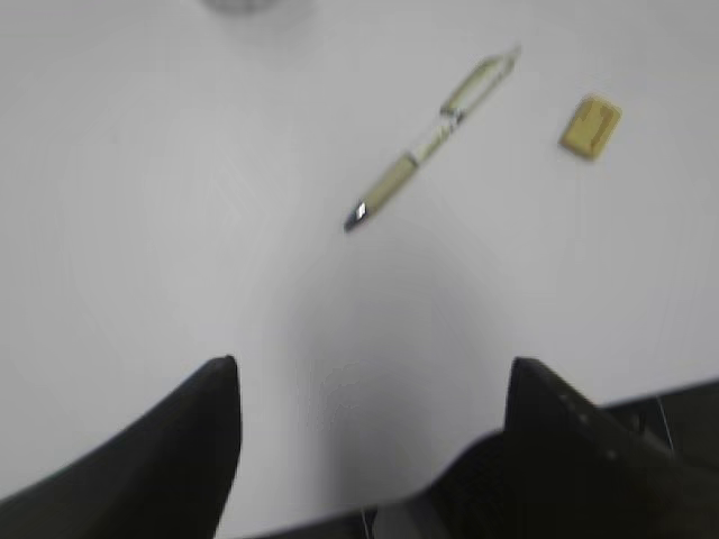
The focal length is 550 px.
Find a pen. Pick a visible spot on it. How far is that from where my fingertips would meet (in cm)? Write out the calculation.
Where the fingertips would meet: pixel (370, 394), depth ≈ 12.0 cm
Pen: pixel (492, 67), depth ≈ 30.6 cm
Forward = object depth − fingertip depth = 30.6 − 12.0 = 18.6 cm
Right of the fingertips ≈ 7.1 cm
Down from the fingertips ≈ -13.2 cm
Total distance = √(forward² + right² + down²) = √(18.6² + 7.1² + (-13.2)²) = 23.9 cm
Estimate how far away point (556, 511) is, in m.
0.093
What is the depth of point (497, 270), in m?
0.304
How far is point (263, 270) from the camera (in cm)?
29.7
